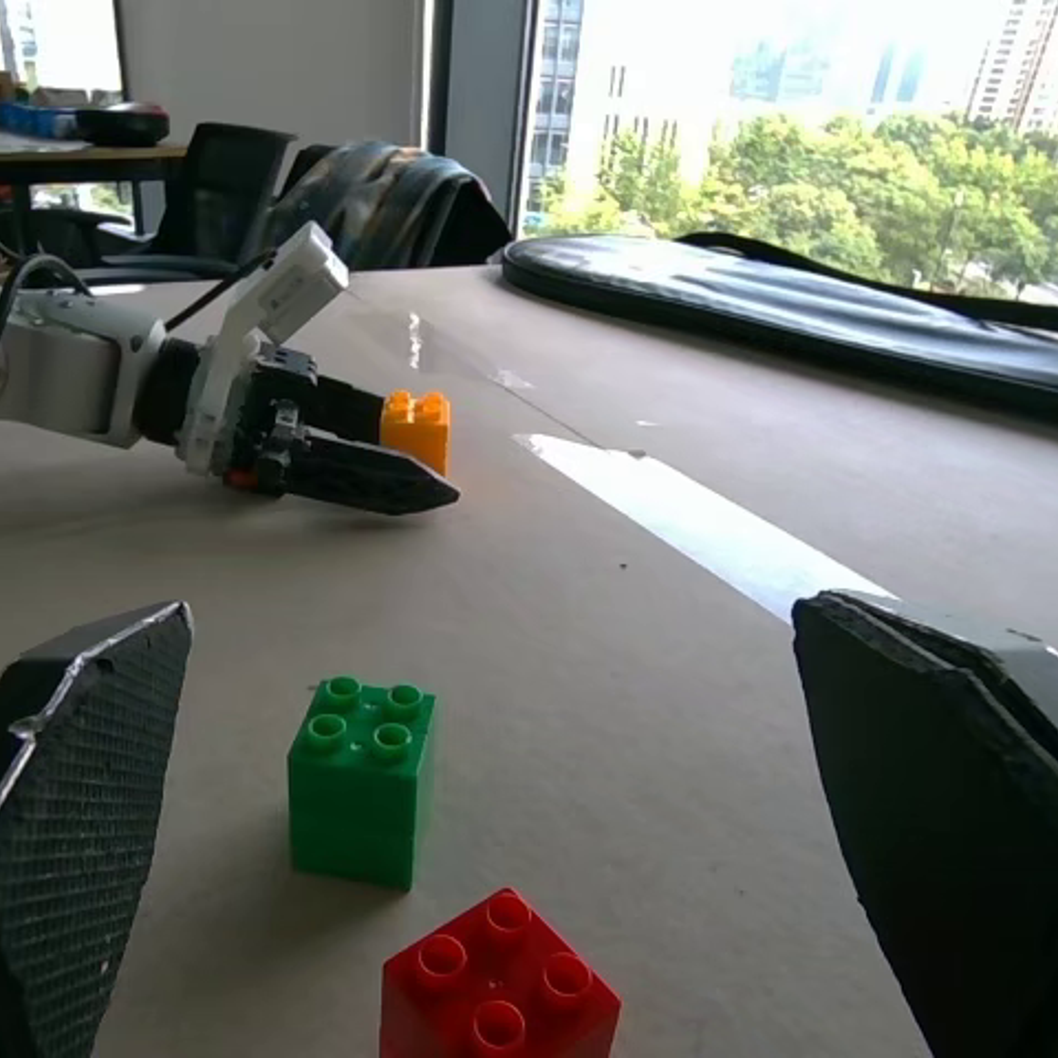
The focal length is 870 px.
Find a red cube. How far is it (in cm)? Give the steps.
Location: (490, 986)
Edges: (384, 973), (594, 973)
Apparent size = 594 − 384 = 210 px
True size ≈ 3.7 cm
Depth = focal length × true size / apparent size = 870 × 3.7 / 210 = 15.3 cm
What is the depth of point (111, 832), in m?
0.08
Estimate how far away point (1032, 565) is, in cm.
34.7
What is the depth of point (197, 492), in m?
0.39
